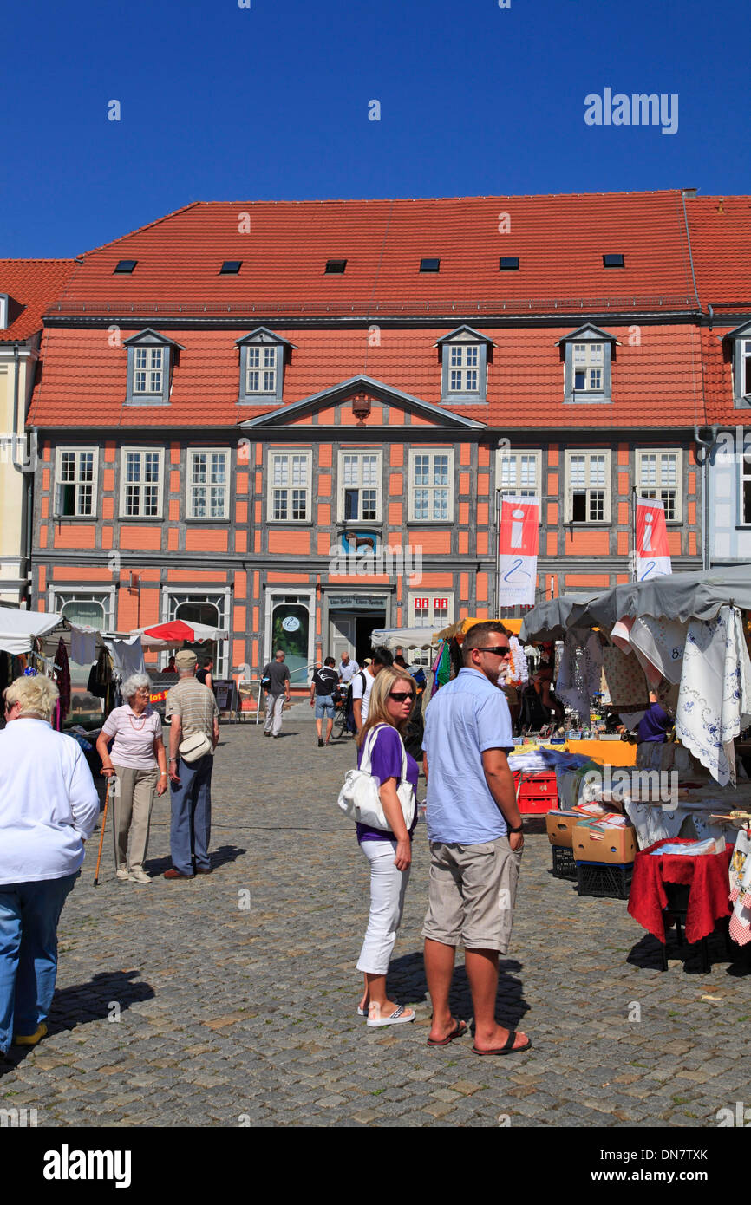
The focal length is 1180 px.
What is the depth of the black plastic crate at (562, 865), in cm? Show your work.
Opposite edges: (564, 847), (564, 878)
Real span ~ 25.7 cm
Span in pixels = 878 - 847 = 31 px
Depth = focal length * real span / span in pixels = 1180 * 25.7 / 31 = 978.3 cm
